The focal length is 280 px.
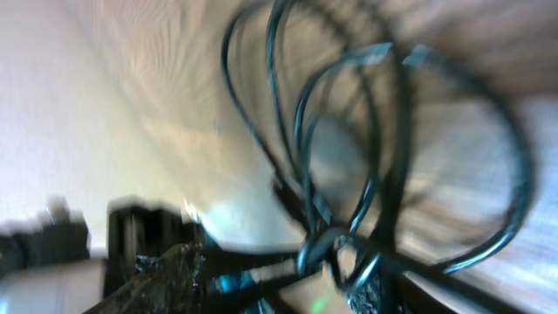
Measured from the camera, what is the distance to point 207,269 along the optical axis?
0.436ft

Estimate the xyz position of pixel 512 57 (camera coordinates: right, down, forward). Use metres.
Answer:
(0.066, -0.028, 0.078)

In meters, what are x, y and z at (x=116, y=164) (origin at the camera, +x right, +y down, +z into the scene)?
(-0.451, 0.024, 0.792)

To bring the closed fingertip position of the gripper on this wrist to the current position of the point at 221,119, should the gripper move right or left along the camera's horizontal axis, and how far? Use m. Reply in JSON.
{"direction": "left", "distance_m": 0.052}

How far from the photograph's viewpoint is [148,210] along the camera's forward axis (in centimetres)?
16.6

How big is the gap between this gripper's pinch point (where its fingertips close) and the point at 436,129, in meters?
0.077

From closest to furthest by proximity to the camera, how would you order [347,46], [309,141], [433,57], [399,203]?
[433,57] → [347,46] → [399,203] → [309,141]

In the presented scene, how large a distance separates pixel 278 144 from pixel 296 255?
3.33 inches

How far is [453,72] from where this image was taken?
0.301 feet

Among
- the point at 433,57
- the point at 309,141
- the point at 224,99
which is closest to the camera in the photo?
the point at 433,57

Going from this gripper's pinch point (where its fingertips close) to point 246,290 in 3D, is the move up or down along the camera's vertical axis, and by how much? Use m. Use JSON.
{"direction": "down", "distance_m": 0.029}

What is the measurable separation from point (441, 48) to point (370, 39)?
27 mm

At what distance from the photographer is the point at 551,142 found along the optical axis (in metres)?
0.081

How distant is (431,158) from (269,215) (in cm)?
21.8

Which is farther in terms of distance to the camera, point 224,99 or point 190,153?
point 190,153

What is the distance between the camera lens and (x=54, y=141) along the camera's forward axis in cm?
72.2

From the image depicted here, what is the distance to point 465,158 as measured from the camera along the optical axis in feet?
0.341

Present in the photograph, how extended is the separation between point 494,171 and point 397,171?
0.130 ft

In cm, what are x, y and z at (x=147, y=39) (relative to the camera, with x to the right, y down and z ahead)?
(-14.9, -13.4, 32.5)

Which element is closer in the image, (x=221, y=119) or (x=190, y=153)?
(x=221, y=119)

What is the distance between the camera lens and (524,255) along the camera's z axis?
106 mm

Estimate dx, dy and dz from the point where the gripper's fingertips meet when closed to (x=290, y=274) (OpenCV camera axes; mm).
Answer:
(8, 26, 50)

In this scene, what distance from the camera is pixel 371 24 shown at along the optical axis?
4.14 inches

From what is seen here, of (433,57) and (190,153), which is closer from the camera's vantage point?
(433,57)

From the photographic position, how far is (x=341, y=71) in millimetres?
127

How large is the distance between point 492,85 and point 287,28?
0.092 m

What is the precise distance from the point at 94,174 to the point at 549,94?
903 mm
